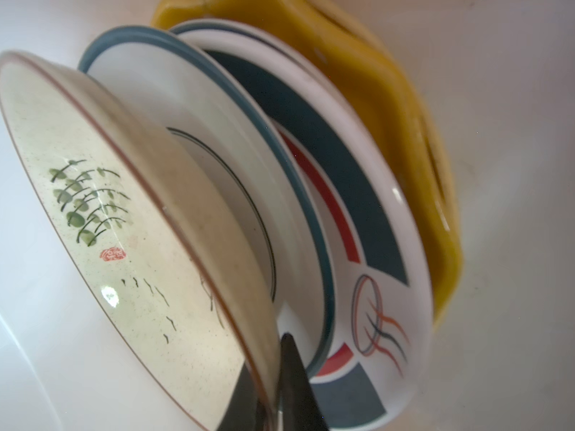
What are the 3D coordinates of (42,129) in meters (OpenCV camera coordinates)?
(-0.115, -0.038, 0.105)

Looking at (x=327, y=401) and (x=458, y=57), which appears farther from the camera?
(x=327, y=401)

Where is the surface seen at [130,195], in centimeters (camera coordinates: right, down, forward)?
(-8.7, -1.1, 12.8)

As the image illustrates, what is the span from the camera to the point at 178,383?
0.503 feet

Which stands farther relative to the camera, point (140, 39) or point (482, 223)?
point (482, 223)

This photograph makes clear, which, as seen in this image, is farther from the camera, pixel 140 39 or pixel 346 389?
pixel 346 389

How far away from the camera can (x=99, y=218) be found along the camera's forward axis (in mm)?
147

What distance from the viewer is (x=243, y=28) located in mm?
69

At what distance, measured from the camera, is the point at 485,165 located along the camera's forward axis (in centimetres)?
9.4

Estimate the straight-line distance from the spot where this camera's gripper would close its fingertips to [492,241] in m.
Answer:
0.097

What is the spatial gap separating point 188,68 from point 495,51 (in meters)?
0.097

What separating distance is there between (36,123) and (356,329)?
0.162m

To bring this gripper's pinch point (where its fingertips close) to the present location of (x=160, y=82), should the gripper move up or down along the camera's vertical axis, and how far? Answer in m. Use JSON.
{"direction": "up", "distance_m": 0.091}

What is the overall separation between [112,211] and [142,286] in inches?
2.13

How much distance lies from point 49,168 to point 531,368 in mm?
252

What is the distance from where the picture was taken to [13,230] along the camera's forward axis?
161 millimetres

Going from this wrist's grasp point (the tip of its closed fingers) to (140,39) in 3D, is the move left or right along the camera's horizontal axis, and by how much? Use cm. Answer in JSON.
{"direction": "left", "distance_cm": 3.9}

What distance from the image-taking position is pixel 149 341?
6.48 inches

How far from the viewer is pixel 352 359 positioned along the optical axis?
0.102 meters

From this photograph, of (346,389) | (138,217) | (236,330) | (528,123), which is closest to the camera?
(236,330)

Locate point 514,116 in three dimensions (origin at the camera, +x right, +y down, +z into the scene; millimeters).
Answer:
(74, -31, 85)

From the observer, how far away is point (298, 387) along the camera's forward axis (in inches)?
2.58

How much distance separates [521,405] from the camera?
12.3cm

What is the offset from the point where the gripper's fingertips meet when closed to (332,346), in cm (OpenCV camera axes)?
(2.7, 0.5, 1.3)

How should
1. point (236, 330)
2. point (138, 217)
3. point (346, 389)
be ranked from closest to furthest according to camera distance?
point (236, 330), point (346, 389), point (138, 217)

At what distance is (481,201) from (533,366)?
0.075m

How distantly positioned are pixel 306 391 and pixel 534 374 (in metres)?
0.116
